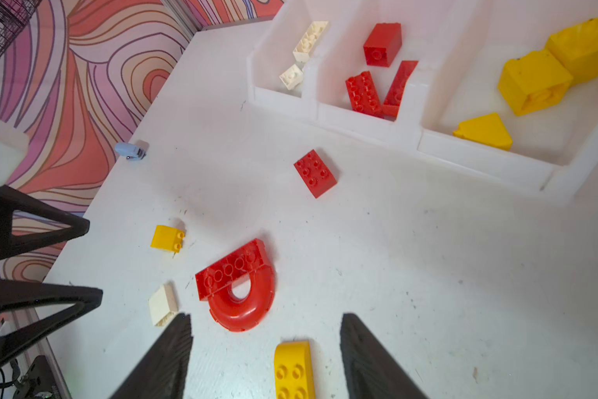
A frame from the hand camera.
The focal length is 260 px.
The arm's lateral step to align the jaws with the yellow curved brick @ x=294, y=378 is 2.8 cm right.
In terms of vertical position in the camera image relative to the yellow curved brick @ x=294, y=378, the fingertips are further up.
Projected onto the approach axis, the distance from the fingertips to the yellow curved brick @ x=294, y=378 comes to 7.5 cm.
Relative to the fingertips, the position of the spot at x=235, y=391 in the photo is lower.
